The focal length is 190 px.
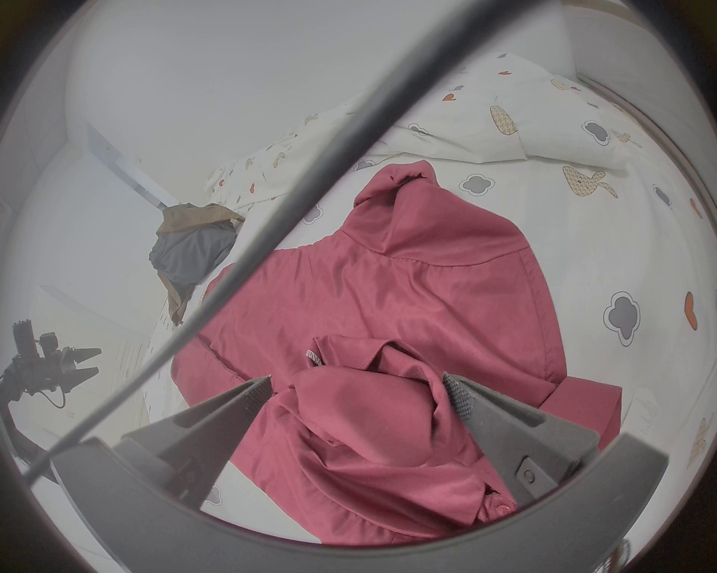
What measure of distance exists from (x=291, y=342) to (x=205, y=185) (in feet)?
4.510

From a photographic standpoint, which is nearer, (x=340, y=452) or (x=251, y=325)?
(x=340, y=452)

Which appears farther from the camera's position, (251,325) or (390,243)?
(251,325)

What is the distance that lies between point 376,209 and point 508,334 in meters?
0.185

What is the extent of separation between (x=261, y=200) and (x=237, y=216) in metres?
0.100

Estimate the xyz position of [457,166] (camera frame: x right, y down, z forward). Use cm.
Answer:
(14.9, -18.0, 24.3)

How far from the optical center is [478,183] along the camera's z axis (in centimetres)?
21.3

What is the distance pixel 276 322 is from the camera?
0.255m

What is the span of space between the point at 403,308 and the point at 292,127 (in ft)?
3.441

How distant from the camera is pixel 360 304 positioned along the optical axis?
207mm

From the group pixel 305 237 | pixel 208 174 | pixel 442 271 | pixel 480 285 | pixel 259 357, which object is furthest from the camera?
pixel 208 174

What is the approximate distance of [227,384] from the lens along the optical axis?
237 millimetres

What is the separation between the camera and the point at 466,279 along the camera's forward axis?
16.2 cm

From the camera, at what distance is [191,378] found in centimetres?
28.1

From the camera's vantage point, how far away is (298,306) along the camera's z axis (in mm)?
252

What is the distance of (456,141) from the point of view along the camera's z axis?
0.222 meters

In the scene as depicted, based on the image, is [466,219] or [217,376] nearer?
[466,219]

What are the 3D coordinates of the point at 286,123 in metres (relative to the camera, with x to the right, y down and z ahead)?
(-0.351, -0.801, 0.740)

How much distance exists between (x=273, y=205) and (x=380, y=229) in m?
0.437

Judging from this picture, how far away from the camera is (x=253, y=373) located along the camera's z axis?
230 millimetres

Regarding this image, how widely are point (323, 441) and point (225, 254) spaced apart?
0.579 m

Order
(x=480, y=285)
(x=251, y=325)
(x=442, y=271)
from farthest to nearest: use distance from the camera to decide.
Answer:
(x=251, y=325) > (x=442, y=271) > (x=480, y=285)

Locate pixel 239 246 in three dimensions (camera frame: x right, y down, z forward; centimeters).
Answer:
(-32.8, -11.1, 48.3)
